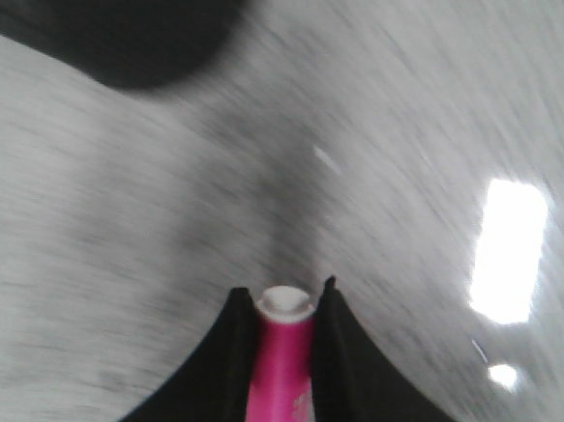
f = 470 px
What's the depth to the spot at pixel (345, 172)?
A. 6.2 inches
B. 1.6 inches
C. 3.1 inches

A

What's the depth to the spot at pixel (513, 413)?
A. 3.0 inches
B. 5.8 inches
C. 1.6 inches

B

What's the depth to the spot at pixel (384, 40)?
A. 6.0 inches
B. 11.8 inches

A

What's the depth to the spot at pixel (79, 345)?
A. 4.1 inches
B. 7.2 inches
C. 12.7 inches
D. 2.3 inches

B

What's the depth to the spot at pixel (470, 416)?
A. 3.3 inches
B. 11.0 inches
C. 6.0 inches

C

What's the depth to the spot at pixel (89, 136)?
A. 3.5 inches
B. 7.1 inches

B

